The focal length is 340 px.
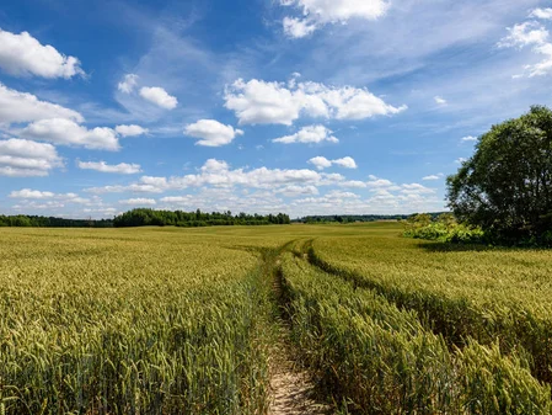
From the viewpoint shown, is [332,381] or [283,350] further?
[283,350]

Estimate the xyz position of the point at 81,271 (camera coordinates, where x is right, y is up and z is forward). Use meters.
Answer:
(-8.43, -2.77, 14.46)

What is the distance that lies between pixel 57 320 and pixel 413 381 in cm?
690

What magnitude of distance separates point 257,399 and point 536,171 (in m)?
36.1

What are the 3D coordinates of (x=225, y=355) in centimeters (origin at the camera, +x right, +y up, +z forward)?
(-59, -172, 391)

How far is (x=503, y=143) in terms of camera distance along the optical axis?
30879mm

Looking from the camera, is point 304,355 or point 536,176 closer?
point 304,355

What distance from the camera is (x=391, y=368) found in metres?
3.88

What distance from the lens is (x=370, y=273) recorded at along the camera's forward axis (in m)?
13.5

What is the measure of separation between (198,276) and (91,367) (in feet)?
28.4

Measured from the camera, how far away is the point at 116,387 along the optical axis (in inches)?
146

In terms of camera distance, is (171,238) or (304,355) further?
(171,238)

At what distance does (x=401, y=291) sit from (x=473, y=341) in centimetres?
588

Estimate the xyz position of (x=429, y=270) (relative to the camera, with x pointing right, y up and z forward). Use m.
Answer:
(6.72, -2.75, 14.90)

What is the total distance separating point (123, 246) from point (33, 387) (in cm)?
3064

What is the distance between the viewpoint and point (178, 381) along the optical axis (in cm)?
375

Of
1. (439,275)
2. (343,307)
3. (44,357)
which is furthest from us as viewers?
(439,275)

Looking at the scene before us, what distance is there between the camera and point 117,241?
3912 cm

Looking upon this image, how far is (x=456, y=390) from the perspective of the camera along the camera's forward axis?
11.7 ft

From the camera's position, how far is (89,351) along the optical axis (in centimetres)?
426

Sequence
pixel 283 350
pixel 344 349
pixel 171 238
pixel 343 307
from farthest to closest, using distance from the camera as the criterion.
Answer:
pixel 171 238, pixel 283 350, pixel 343 307, pixel 344 349

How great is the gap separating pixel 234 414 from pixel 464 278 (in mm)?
9913

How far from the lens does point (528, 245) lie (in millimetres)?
29268
